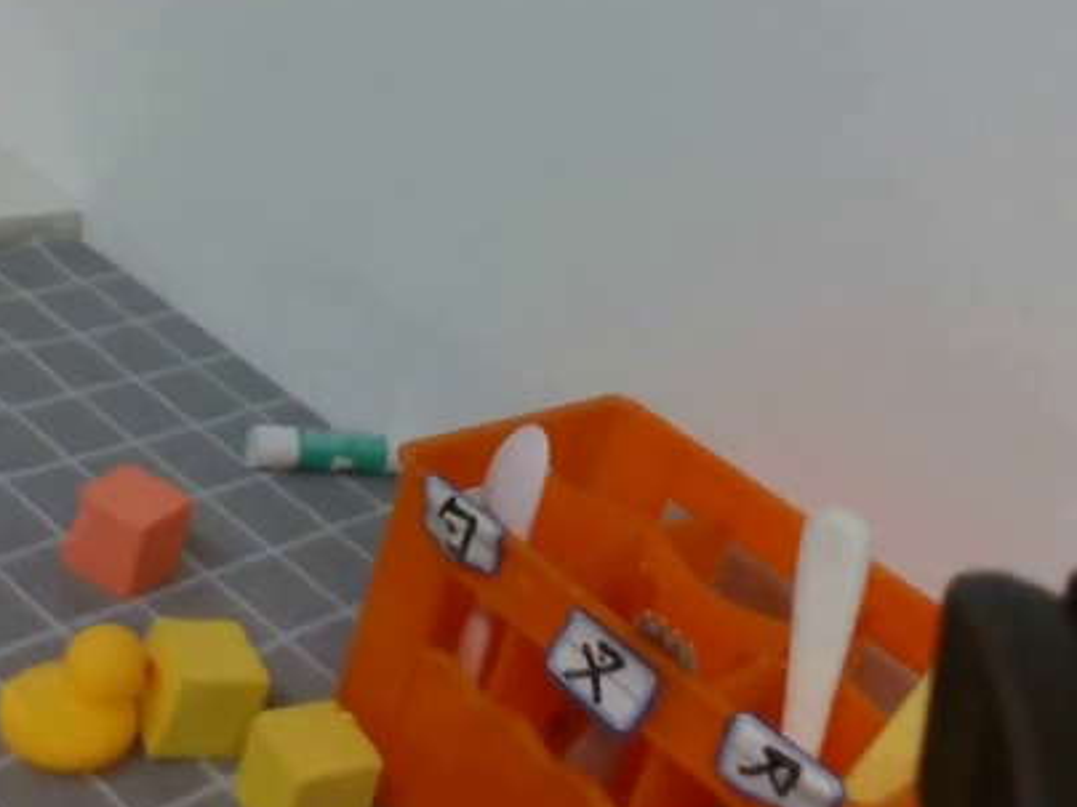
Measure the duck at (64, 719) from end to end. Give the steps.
True size ≈ 5.2 cm
Edges: (14, 753), (145, 666)
Apparent size = √((145 - 14)² + (753 - 666)²) = 157 px
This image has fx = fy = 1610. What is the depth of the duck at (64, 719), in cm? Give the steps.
Depth = focal length · true size / apparent size = 1610 · 5.2 / 157 = 53.3 cm
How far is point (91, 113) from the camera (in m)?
0.95
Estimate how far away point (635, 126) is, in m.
0.70
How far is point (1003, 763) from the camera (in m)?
0.10
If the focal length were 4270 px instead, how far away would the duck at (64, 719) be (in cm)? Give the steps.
Depth = focal length · true size / apparent size = 4270 · 5.2 / 157 = 141.4 cm
